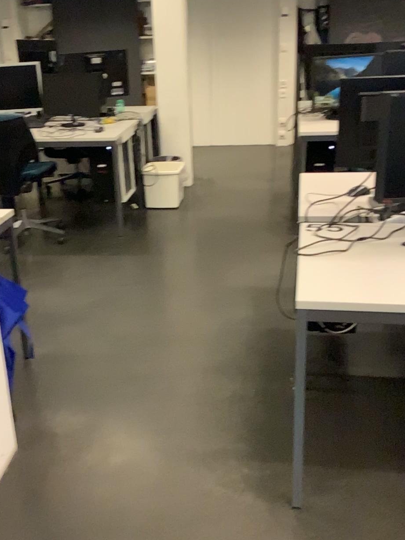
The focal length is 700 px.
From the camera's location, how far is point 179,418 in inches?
110

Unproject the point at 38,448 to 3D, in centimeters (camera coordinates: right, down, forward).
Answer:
(-62, 67, 261)

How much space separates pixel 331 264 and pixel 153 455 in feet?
3.16

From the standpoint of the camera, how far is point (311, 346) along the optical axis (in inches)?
130

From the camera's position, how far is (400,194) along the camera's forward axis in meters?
2.42

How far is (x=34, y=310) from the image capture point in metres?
3.82

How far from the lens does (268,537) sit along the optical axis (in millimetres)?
2140

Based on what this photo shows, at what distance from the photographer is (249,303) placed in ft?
12.6

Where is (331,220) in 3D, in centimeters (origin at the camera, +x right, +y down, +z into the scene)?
(51, -19, 277)

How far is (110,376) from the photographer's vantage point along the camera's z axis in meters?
3.13

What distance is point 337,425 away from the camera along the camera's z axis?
106 inches

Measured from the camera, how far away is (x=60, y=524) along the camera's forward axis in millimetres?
2203

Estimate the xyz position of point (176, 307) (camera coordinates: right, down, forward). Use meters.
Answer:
(-0.14, 0.20, 3.84)
